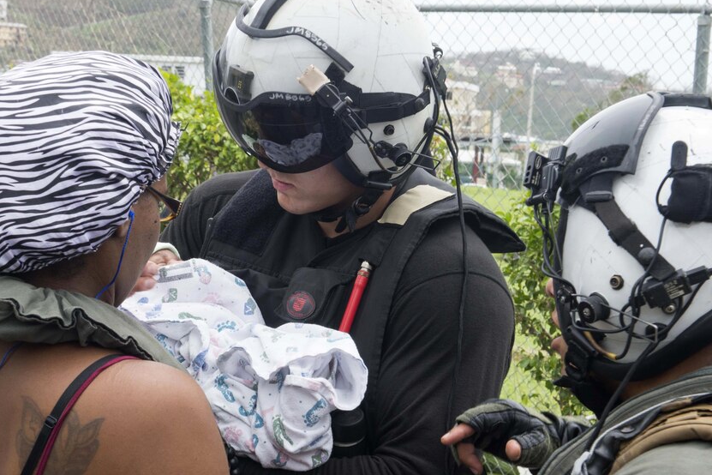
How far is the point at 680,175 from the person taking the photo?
1622mm

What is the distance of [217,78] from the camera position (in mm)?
2340

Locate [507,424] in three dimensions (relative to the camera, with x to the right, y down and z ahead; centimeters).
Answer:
(31, 38, 189)

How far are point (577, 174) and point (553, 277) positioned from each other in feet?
0.66

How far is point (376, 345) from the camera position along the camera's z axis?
205cm

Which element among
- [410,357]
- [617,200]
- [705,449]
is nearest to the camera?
[705,449]

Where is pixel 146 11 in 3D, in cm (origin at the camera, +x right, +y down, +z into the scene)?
(-155, -167, 692)

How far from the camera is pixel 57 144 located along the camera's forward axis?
1.52 metres

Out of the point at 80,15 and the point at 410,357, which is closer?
the point at 410,357

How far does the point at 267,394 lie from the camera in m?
1.98

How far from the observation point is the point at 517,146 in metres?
5.03

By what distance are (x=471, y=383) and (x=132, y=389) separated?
2.68 ft

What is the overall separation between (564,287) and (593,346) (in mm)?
126

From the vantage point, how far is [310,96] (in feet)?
7.00

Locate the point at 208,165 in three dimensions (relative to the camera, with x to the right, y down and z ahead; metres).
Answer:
(-0.88, -0.43, 5.60)

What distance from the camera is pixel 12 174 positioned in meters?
1.52

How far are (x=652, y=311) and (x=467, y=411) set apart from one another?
1.38 ft

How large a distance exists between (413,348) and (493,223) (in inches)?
16.2

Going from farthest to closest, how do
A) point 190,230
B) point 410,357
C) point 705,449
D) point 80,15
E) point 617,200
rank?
point 80,15, point 190,230, point 410,357, point 617,200, point 705,449

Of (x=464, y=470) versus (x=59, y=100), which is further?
(x=464, y=470)

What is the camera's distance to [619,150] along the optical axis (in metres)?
1.74

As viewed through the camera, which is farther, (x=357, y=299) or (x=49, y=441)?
(x=357, y=299)

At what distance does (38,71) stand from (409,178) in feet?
3.48
